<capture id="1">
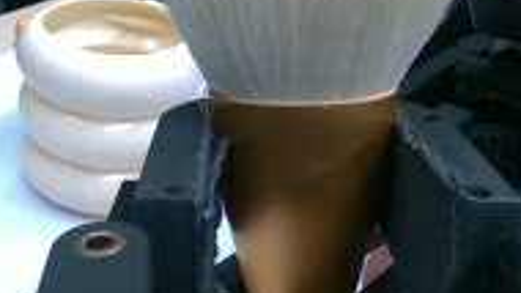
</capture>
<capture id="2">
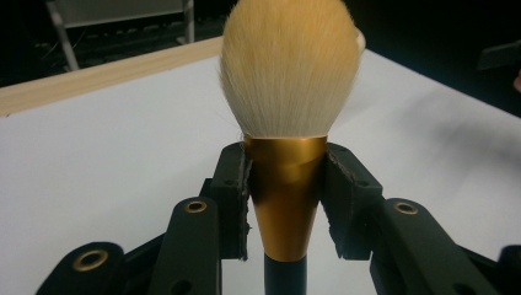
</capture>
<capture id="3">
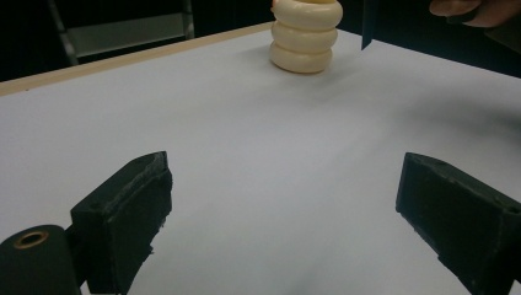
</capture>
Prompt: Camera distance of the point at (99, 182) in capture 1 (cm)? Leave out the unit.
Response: 31.7

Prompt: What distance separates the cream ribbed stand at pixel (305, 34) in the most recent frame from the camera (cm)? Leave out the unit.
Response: 37.8

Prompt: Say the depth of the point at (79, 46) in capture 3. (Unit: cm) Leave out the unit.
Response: 145.0

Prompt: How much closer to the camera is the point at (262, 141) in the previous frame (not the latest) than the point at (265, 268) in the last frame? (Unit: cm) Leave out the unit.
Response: 9.7

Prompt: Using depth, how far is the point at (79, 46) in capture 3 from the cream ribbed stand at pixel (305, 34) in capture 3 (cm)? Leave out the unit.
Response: 155.7

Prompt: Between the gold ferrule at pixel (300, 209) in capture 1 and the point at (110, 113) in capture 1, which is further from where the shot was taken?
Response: point at (110, 113) in capture 1

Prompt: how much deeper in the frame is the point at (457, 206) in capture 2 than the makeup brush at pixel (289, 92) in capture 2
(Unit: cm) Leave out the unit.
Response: 22.1

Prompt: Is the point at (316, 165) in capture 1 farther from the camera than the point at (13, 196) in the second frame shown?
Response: no

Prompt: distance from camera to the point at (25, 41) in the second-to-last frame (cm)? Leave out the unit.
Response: 116.1

